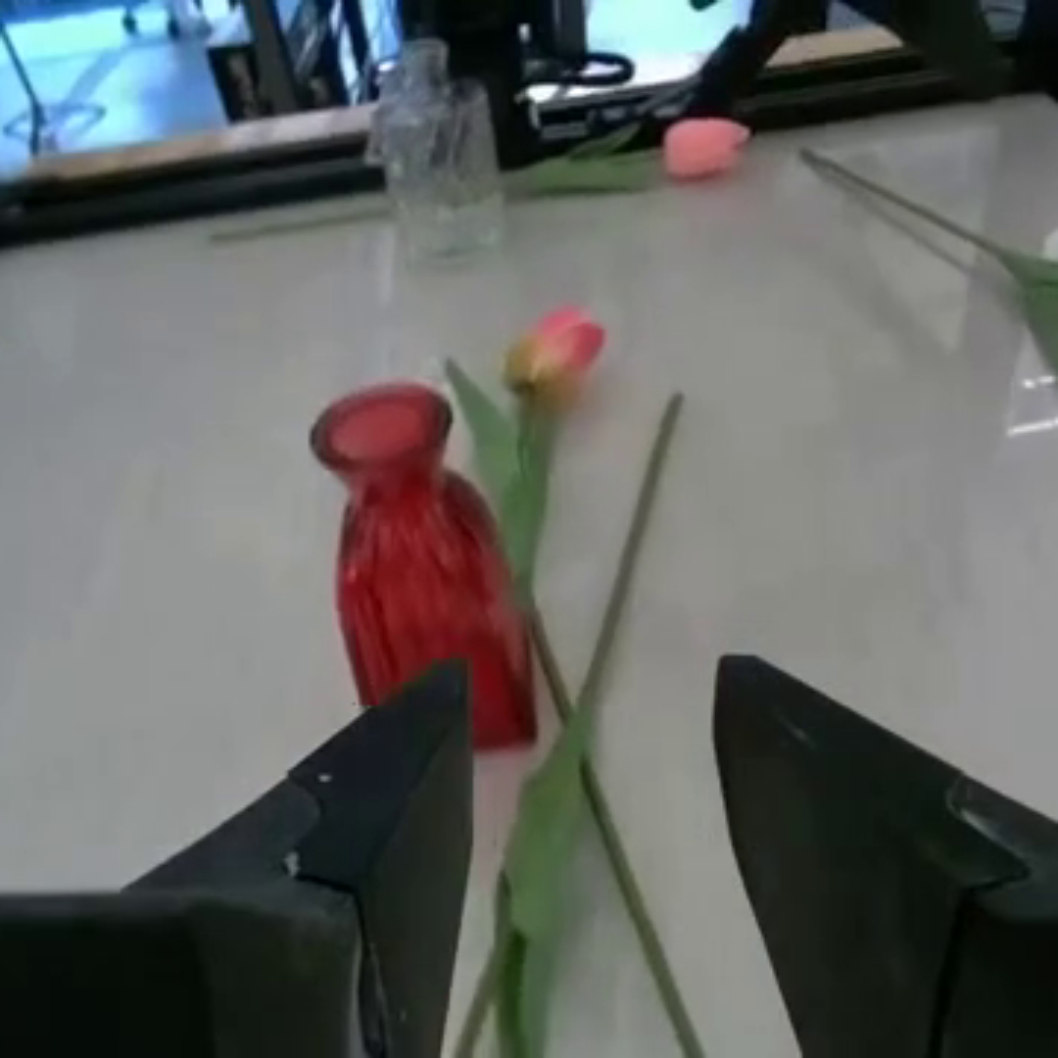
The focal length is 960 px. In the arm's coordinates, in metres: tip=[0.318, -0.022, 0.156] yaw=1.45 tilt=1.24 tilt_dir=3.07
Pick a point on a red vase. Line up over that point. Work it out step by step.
Red vase: at (424, 574)
Going straight down, the gripper lands: below the picture
Error right in the picture ≈ -0.044 m
Error up in the picture ≈ 0.125 m
Picture right, in the arm's axes = (cos(yaw), sin(yaw)) = (cos(1.45), sin(1.45)) = (0.121, 0.993)
Picture up, in the arm's axes = (-sin(yaw), cos(yaw)) = (-0.993, 0.121)
Move = error right × picture right + error up × picture up = -0.044 × (0.121, 0.993) + 0.125 × (-0.993, 0.121) = (-0.129, -0.029) m
New position = tip + move = (0.318, -0.022) + (-0.129, -0.029) = (0.189, -0.051) m
Distance to move = √((-0.129)² + (-0.029)²) = 0.132 m
Lined up to begin with (within 0.02 m)? 0.132 ≥ 0.02, so no
